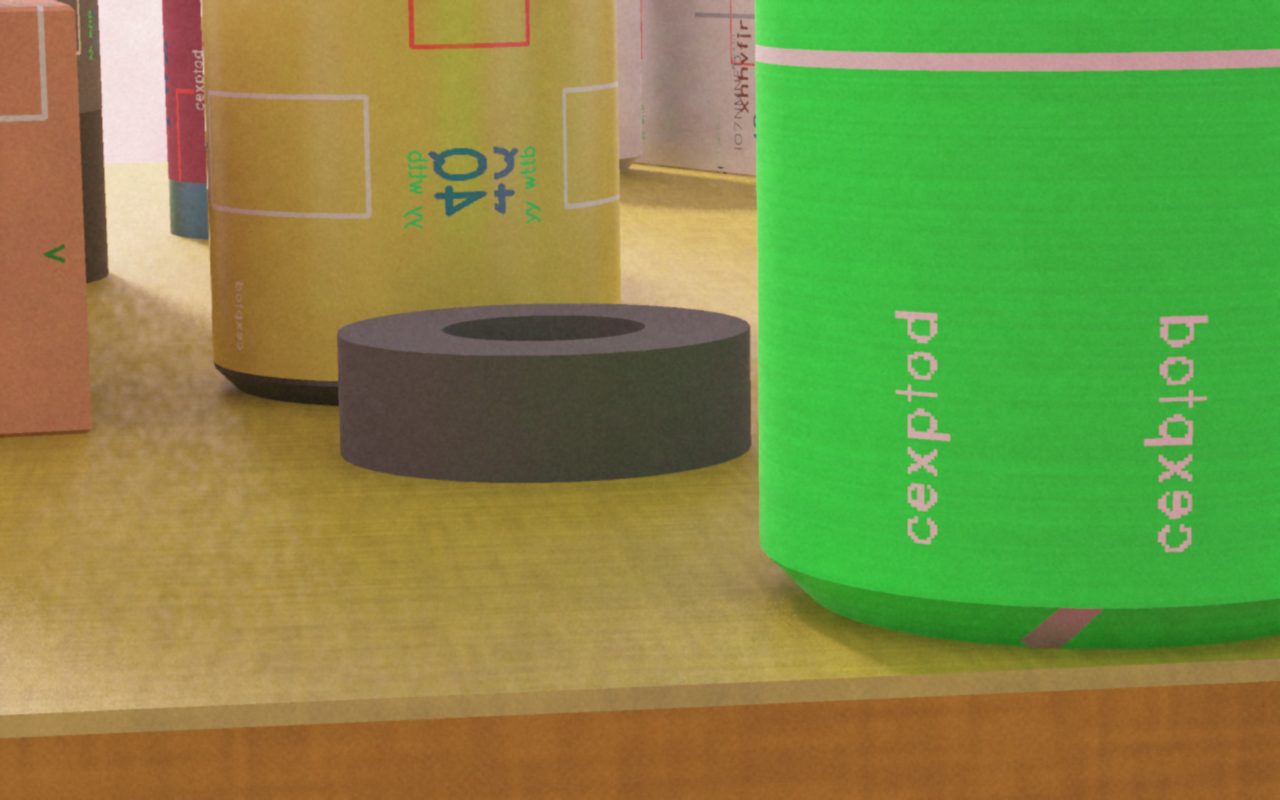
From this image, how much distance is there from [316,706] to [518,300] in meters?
0.21

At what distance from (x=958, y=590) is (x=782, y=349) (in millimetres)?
37

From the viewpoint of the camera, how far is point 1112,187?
340 millimetres

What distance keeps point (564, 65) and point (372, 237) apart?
0.04m

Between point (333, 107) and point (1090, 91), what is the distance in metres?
0.22

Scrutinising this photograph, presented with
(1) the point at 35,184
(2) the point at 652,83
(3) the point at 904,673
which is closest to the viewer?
(3) the point at 904,673

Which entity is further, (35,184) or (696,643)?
(35,184)

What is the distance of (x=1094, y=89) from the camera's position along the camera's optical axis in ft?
1.11

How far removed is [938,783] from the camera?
0.34m

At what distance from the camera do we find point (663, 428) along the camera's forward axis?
469 millimetres

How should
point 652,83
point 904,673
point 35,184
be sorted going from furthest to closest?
point 652,83, point 35,184, point 904,673

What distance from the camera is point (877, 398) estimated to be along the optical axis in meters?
0.35

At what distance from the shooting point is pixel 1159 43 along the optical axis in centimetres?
33.7

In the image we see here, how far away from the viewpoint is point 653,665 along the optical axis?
1.145 feet

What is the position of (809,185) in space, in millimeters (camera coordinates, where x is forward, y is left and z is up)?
(359, -19, 24)

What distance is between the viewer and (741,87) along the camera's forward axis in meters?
1.02

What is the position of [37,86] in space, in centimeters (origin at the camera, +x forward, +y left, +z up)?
(50.6, 9.7, 5.0)

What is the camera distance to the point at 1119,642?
352 millimetres

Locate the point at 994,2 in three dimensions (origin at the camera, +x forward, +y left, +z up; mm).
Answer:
(340, -38, 43)

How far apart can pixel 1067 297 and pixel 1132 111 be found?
21mm

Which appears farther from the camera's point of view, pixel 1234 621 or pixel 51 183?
pixel 51 183

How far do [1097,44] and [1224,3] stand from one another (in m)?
0.01

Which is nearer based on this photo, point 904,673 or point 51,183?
point 904,673
